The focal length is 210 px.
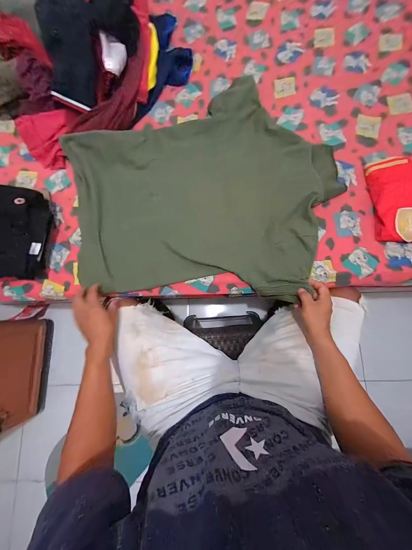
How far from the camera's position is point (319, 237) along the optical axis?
1.754 feet

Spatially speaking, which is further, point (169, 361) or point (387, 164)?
point (387, 164)

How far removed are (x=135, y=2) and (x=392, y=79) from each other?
0.730m

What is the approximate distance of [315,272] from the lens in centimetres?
52.6

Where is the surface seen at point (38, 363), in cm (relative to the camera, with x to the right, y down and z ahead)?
(-73.5, 38.7, 91.0)

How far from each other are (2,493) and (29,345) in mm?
649

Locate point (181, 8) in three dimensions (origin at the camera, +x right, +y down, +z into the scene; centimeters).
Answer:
(-7.9, -85.1, 66.5)

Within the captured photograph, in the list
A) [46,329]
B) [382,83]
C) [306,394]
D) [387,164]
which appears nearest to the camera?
[306,394]

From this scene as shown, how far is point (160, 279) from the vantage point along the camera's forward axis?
21.46 inches

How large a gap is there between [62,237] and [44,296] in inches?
6.65

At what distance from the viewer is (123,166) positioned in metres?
0.588

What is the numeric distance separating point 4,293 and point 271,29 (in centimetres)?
108.9

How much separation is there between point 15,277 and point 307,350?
773 mm

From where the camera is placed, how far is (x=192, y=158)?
24.27 inches

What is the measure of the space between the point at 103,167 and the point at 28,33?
0.335 meters

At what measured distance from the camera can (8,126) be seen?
66.6 centimetres

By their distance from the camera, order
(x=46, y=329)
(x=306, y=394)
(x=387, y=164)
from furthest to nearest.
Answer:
(x=46, y=329) > (x=387, y=164) > (x=306, y=394)

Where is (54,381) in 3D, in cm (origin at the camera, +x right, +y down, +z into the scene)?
(-79.1, 55.9, 108.6)

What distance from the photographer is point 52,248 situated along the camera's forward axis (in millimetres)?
570

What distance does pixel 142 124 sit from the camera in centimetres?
62.3

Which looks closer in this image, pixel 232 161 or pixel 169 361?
pixel 169 361

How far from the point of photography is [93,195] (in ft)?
1.905
